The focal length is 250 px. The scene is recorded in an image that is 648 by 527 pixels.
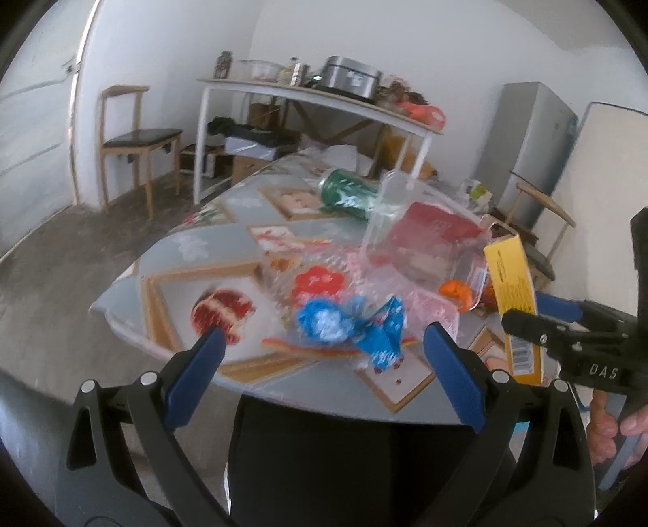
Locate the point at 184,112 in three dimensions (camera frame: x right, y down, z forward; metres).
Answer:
(-1.057, -1.097, 1.411)

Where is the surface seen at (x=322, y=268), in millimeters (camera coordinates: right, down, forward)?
(-3, 11, 260)

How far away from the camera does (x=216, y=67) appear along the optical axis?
34.47 inches

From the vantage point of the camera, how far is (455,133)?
193.4 cm

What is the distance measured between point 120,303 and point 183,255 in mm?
89

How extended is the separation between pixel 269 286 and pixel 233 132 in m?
1.27

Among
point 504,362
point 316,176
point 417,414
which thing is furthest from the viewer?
point 316,176

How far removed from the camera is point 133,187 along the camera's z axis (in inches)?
48.04

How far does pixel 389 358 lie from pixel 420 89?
95.52 inches

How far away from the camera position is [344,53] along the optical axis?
5.583 feet

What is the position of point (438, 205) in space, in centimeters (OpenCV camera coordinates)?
(12.3, -5.8, 24.9)

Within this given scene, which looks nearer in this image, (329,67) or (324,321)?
(324,321)

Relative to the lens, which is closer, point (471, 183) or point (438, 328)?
point (438, 328)

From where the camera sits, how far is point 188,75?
4.072 ft

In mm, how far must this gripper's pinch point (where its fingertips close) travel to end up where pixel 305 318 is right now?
50

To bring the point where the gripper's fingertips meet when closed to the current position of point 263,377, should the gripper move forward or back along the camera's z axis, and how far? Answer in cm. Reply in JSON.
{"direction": "forward", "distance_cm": 2.9}

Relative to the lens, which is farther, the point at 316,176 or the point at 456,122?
the point at 456,122

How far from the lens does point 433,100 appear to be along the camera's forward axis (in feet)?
5.95

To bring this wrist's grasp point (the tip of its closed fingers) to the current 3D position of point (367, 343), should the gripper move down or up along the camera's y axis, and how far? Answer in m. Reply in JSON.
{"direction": "down", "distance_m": 0.032}

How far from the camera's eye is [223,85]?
0.93 metres

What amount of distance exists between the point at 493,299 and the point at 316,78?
1.49 meters

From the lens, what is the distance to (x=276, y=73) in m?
1.08

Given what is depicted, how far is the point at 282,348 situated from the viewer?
0.17 m

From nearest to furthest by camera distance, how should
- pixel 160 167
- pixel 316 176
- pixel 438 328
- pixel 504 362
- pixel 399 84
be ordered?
pixel 438 328 < pixel 504 362 < pixel 316 176 < pixel 399 84 < pixel 160 167

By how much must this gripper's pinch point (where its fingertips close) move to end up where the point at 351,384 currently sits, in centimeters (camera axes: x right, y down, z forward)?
(2.0, 6.1, 4.3)

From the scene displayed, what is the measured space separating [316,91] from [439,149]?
1.67 m

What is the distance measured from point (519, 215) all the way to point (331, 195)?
206.1cm
